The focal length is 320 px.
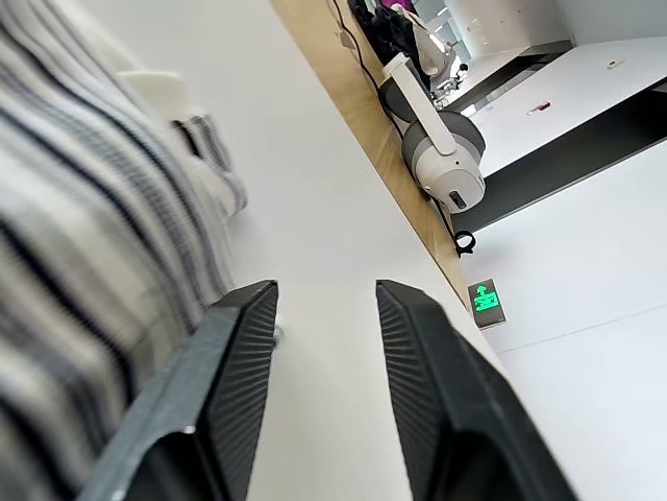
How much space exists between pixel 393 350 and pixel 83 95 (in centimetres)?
11.7

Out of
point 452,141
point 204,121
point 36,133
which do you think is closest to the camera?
point 36,133

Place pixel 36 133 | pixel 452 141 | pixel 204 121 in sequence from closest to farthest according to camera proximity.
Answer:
pixel 36 133 → pixel 204 121 → pixel 452 141

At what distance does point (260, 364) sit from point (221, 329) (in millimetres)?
18

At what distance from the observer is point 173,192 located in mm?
99

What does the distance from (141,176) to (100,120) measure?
21 mm

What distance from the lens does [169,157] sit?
0.335 ft

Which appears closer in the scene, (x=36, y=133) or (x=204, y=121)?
(x=36, y=133)

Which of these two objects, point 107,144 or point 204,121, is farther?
point 204,121

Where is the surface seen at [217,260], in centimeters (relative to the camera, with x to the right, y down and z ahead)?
(-4.2, -0.3, 11.7)

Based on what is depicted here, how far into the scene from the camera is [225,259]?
12.4 centimetres

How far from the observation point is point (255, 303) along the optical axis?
0.270ft

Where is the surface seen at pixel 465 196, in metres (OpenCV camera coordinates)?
(0.222, -0.120, 0.521)

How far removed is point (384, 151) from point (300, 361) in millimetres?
445

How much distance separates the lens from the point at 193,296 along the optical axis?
0.104 meters

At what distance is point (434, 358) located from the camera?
61 millimetres

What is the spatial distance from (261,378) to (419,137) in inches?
20.93

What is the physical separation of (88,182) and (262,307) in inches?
2.15

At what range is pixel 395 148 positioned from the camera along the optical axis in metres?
0.581

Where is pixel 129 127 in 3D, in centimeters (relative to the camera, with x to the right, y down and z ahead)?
(-6.2, -4.3, 9.7)

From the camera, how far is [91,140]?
3.46 inches

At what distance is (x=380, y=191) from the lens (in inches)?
15.39

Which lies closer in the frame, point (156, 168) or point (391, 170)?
point (156, 168)
